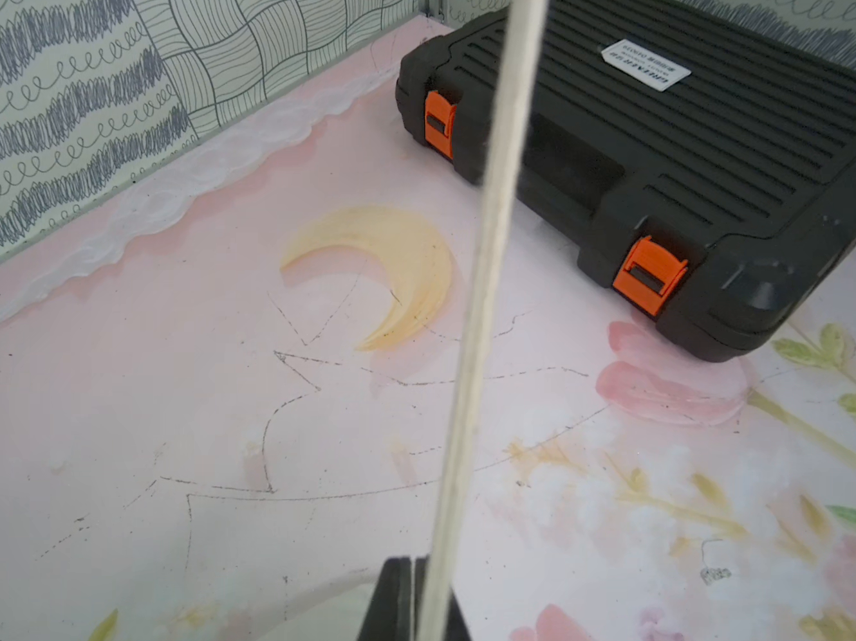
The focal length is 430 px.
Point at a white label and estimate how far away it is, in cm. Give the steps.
Position in the image: (637, 62)
Opposite edges: (606, 47), (676, 81)
Span in pixels = √((676 - 606)² + (81 - 47)²) = 78 px
True span ≈ 6.9 cm
Distance from the camera = focal length × true span / span in pixels = 430 × 6.9 / 78 = 38.0 cm
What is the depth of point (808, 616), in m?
0.24
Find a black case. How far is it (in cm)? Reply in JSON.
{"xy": [753, 166], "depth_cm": 30.5}
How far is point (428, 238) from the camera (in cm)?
39.0
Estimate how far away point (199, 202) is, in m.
0.43
